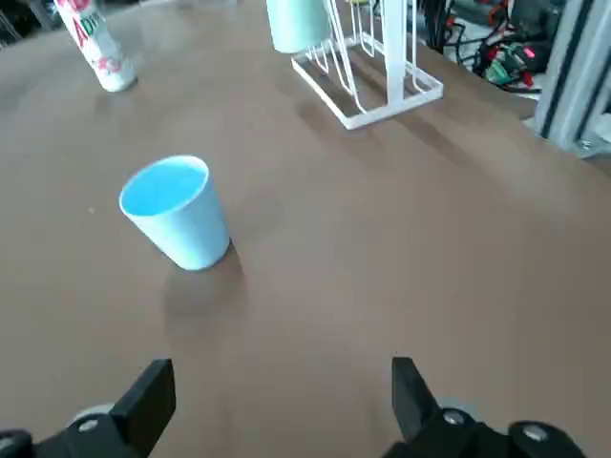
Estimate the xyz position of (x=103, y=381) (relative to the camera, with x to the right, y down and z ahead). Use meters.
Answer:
(-0.159, 0.118, 0.287)

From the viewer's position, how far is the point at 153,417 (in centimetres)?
11.9

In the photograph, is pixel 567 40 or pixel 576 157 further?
pixel 576 157

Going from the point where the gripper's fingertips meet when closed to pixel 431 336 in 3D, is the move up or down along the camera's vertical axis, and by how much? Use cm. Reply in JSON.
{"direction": "down", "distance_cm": 2.1}

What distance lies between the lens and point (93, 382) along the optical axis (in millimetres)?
288

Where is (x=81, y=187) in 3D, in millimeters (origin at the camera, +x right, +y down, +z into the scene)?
(-294, -56, 479)

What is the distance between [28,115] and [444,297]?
2.556ft

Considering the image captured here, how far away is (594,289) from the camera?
0.26 metres

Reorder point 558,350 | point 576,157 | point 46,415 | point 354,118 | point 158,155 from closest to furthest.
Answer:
point 558,350, point 46,415, point 576,157, point 354,118, point 158,155

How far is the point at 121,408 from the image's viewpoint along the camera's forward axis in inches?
4.21

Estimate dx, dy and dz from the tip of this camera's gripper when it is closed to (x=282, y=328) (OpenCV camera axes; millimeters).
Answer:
(-11, 22, 132)

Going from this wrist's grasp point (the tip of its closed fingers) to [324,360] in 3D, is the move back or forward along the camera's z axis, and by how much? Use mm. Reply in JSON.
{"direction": "forward", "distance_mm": 110}

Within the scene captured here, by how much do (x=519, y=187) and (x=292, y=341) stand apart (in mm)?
248

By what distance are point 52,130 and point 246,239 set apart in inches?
19.05

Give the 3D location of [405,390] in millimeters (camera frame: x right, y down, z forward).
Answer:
(31, 51, 117)

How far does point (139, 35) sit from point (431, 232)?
2.925 ft

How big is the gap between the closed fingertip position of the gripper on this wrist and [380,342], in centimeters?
12.9

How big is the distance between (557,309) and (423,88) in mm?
326

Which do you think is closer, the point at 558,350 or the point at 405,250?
the point at 558,350

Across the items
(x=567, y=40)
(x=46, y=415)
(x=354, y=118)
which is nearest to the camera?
(x=46, y=415)

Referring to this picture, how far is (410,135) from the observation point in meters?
0.42

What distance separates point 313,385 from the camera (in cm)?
25.5

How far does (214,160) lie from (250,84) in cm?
19.5

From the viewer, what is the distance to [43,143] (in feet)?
1.92

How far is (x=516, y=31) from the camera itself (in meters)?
0.53

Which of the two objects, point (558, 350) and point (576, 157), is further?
point (576, 157)

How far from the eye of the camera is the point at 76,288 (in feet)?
1.18
